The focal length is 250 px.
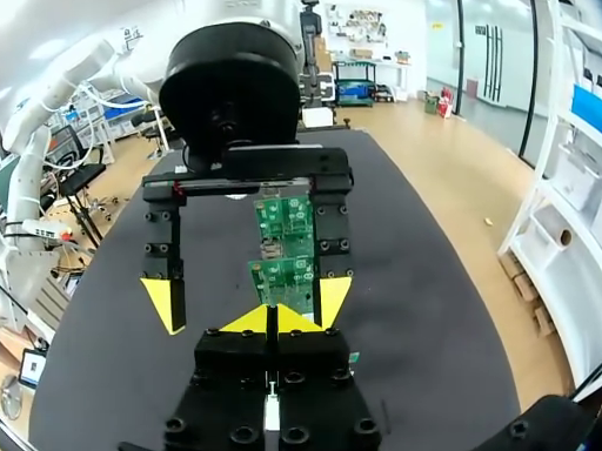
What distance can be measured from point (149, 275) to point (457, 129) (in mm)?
3699

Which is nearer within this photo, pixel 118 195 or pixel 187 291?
pixel 187 291

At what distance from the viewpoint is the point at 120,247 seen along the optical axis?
0.404 meters

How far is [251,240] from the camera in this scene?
405 millimetres

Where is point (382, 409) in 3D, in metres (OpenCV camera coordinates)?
(0.089, 0.191, 0.196)

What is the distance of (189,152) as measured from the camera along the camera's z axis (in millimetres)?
140

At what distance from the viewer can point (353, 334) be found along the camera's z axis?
0.271m

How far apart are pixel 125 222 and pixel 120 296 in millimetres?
224

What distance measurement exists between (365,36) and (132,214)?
4310 millimetres

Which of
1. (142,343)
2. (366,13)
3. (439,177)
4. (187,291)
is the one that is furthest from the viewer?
(366,13)

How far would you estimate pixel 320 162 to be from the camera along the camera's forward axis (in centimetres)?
14.1

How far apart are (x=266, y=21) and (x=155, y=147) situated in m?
3.524

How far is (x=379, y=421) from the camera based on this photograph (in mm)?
186

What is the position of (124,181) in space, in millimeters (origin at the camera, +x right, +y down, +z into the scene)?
(-1986, -489, 2257)

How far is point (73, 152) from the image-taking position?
4.721 feet

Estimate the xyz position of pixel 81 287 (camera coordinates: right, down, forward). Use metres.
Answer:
(-0.411, 0.123, 0.323)

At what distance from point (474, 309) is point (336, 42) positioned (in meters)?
4.222

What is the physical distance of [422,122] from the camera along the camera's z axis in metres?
2.894

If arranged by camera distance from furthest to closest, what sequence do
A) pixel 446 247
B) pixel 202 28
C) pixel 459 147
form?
pixel 459 147 → pixel 446 247 → pixel 202 28

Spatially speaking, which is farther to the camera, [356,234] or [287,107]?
[356,234]

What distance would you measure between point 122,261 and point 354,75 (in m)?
4.179

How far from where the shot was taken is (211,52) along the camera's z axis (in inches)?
2.88

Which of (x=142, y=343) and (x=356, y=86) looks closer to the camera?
(x=142, y=343)
